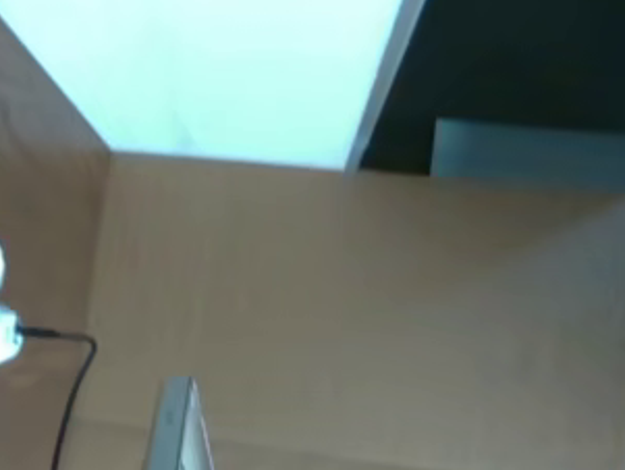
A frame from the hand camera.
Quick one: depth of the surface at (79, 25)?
Approximately 63.5 cm.
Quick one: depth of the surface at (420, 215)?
Approximately 99.9 cm.
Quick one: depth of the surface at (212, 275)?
Approximately 97.4 cm.
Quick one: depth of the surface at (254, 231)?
Approximately 98.9 cm.
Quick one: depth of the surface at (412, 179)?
Approximately 101.0 cm.
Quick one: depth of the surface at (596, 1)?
Approximately 78.6 cm.
